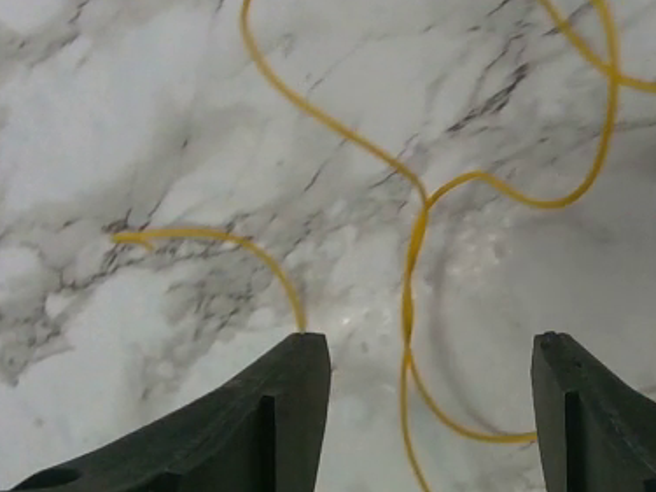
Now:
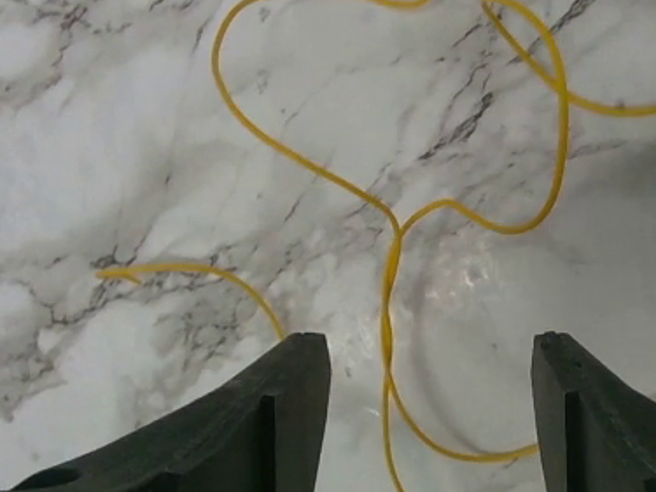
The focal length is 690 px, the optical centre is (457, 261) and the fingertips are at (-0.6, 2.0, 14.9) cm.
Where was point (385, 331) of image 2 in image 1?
[406, 306]
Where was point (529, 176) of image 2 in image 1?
[561, 152]
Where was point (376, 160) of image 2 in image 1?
[403, 131]
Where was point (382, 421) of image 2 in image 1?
[398, 396]
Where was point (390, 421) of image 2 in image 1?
[408, 396]
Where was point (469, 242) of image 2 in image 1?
[496, 218]
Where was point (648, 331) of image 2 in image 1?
out of view
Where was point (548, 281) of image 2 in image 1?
[576, 260]
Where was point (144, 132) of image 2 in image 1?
[162, 93]
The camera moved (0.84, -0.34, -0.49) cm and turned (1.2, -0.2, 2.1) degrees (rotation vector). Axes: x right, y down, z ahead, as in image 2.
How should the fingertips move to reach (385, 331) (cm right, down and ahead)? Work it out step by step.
Match in image 1: (406, 306)
Lens distortion: small
Corrected for the turn = (406, 306) rotated by (-1.2, 0.2, -2.1) degrees = (410, 322)
Shift in x = 410 − 385 = 25 px
Pixels from centre = 410 − 457 = -47 px
Depth = (focal length × move right − pixels from centre × move ahead) ÷ shift = (690 × 0.84 − (-47) × (-0.49)) ÷ 25 = (579.6 − 23.03) ÷ 25 = 556.57 ÷ 25 = 22.3 cm
Right of the camera = (x − centre x) × depth ÷ focal length = (385 − 457) × 22.3 ÷ 690 = -2.3 cm
Down from the camera = (y − centre y) × depth ÷ focal length = (331 − 261) × 22.3 ÷ 690 = 2.3 cm
Offset = (right, down, depth) − fingertips = (-2.3, 2.3, 22.3) − (-0.6, 2.0, 14.9) = (-1.7, 0.3, 7.4) cm
Between the fingers? no
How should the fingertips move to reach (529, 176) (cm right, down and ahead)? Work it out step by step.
Match in image 1: (561, 152)
Lens distortion: small
Corrected for the turn = (561, 152) rotated by (-1.2, 0.2, -2.1) degrees = (559, 163)
Shift in x = 559 − 529 = 30 px
Pixels from centre = 559 − 457 = 102 px
Depth = (focal length × move right − pixels from centre × move ahead) ÷ shift = (690 × 0.84 − 102 × (-0.49)) ÷ 30 = (579.6 − (-49.98)) ÷ 30 = 629.58 ÷ 30 = 21.0 cm
Right of the camera = (x − centre x) × depth ÷ focal length = (529 − 457) × 21.0 ÷ 690 = 2.2 cm
Down from the camera = (y − centre y) × depth ÷ focal length = (176 − 261) × 21.0 ÷ 690 = -2.6 cm
Offset = (right, down, depth) − fingertips = (2.2, -2.6, 21.0) − (-0.6, 2.0, 14.9) = (2.8, -4.6, 6.1) cm
Between the fingers? no
